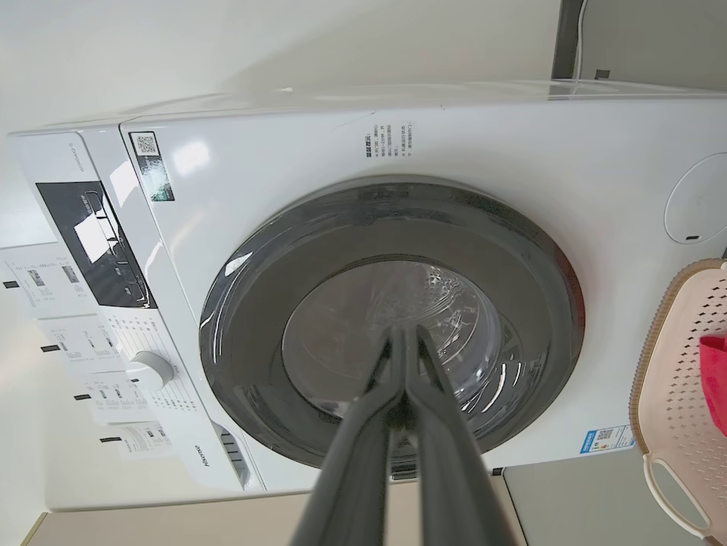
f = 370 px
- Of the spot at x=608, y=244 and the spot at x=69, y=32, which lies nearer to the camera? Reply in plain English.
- Of the spot at x=69, y=32 and the spot at x=608, y=244, the one nearer the lens is the spot at x=608, y=244.
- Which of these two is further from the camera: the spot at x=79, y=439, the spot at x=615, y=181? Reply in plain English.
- As for the spot at x=79, y=439 and the spot at x=615, y=181, the farther away is the spot at x=79, y=439.
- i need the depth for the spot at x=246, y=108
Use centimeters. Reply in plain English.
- From where the picture was taken, the spot at x=246, y=108 is about 40.9 cm away.
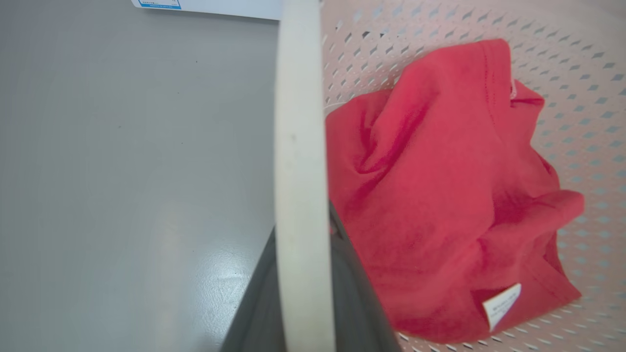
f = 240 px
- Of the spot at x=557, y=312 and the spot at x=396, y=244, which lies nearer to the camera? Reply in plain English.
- Of the spot at x=396, y=244 and the spot at x=557, y=312, the one nearer the lens is the spot at x=396, y=244.
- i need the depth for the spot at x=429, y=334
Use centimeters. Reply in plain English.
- From where the picture was taken, the spot at x=429, y=334 is about 14.6 cm away.
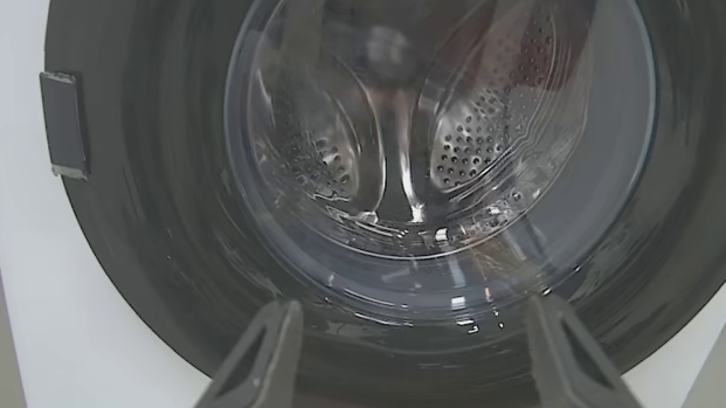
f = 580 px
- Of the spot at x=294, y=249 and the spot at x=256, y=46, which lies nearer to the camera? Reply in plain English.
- Of the spot at x=256, y=46 and the spot at x=294, y=249, the one nearer the lens is the spot at x=256, y=46.
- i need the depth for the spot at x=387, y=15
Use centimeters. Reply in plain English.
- From where the picture was taken, the spot at x=387, y=15 is about 39.7 cm away.
